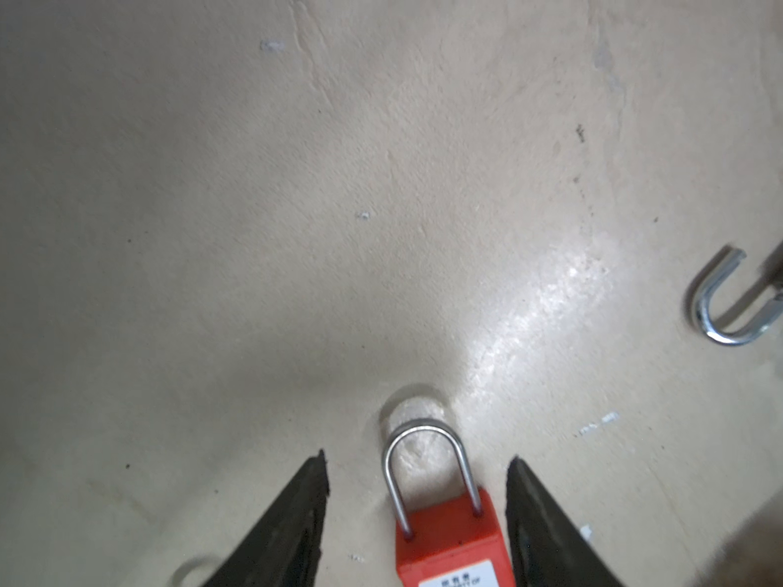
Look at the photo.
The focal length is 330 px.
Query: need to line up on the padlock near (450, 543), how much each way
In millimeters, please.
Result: Right by 13 millimeters, down by 40 millimeters.
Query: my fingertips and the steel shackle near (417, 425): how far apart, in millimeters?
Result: 32 millimeters.
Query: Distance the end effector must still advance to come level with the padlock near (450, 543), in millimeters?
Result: 6 millimeters.
